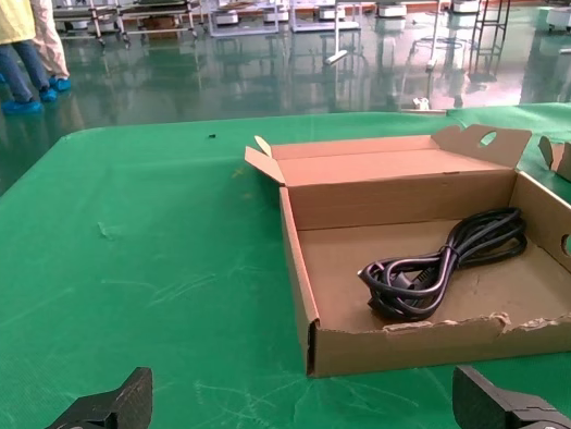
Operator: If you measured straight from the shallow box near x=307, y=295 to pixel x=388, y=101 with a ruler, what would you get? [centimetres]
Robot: About 259.2 cm.
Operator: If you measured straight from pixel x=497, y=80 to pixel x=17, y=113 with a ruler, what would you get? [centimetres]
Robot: About 333.2 cm.
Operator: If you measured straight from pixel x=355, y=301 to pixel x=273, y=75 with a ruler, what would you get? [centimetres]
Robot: About 314.6 cm.
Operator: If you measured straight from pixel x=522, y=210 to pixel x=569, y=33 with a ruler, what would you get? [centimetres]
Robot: About 484.9 cm.
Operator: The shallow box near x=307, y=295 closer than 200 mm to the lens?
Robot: No.
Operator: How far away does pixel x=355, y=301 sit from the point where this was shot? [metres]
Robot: About 0.359 m.
